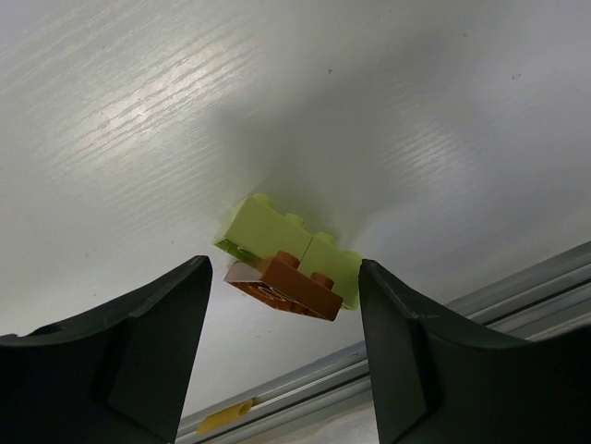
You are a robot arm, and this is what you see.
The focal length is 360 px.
the loose orange-brown brick at (286, 285) sideways distance from gripper: right: 3 mm
camera depth of the loose orange-brown brick at (286, 285): 128 mm
